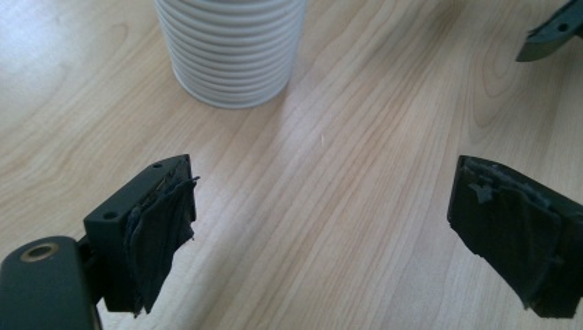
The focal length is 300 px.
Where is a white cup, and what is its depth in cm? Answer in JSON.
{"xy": [231, 37], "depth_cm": 12.3}
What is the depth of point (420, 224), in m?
0.156
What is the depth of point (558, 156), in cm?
19.0
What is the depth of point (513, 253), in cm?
6.8
